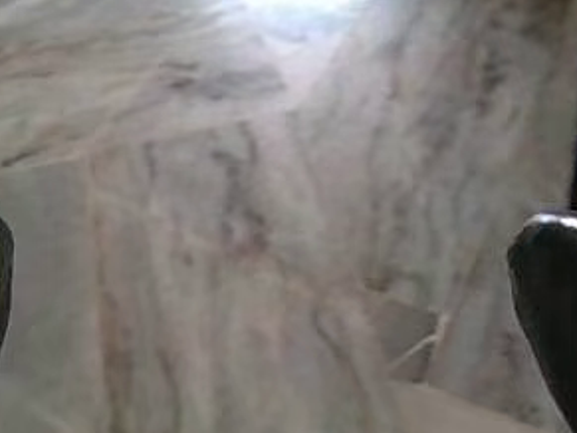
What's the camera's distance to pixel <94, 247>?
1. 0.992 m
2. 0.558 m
1
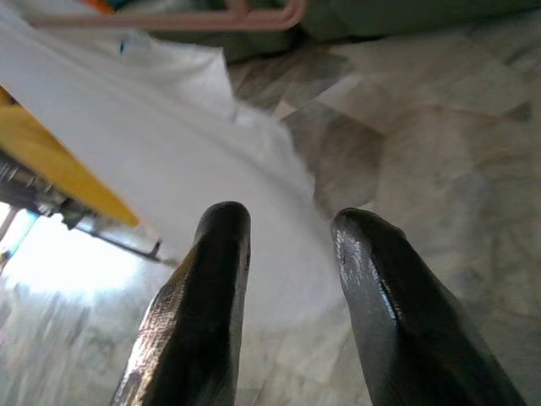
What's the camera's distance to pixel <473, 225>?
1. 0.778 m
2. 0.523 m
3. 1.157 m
1
